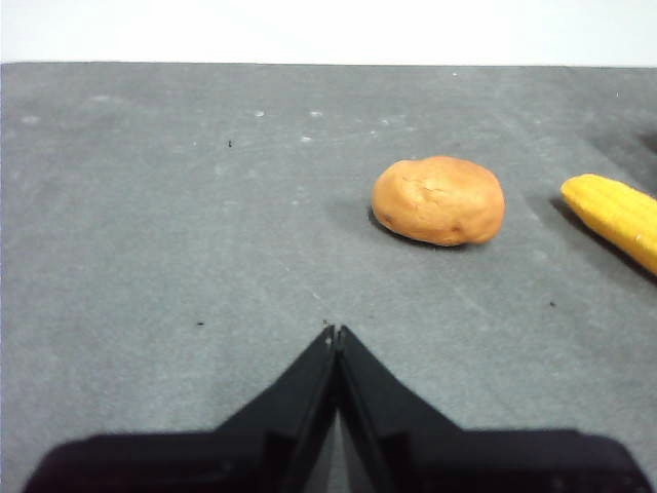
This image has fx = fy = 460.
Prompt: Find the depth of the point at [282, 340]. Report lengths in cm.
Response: 25.9

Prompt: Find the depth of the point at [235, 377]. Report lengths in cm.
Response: 23.9

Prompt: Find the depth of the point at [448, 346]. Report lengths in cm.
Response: 26.2

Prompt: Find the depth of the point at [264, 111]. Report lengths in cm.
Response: 53.9

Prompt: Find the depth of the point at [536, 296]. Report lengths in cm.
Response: 30.1

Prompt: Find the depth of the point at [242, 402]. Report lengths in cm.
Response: 22.7

